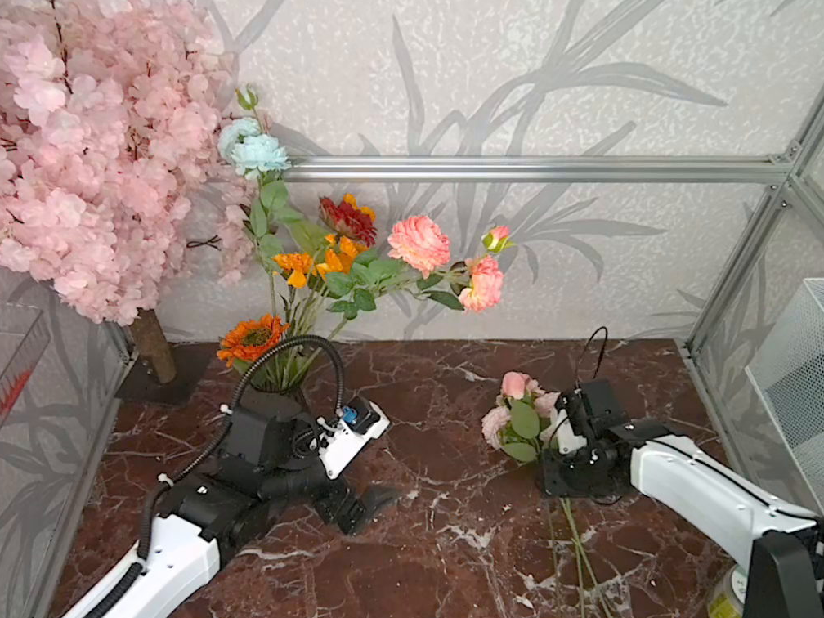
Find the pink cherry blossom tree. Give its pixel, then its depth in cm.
(112, 190), 80.9 cm
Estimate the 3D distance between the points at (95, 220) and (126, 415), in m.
0.50
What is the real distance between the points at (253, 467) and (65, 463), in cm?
65.6
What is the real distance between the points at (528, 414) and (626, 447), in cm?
37.5
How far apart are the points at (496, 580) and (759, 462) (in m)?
0.56
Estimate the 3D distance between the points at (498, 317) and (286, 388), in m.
0.52
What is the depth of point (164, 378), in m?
1.15
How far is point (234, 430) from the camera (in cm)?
59.2
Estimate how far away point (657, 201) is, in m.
1.04
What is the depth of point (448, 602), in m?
0.90
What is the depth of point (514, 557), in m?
0.94
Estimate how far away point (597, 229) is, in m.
1.07
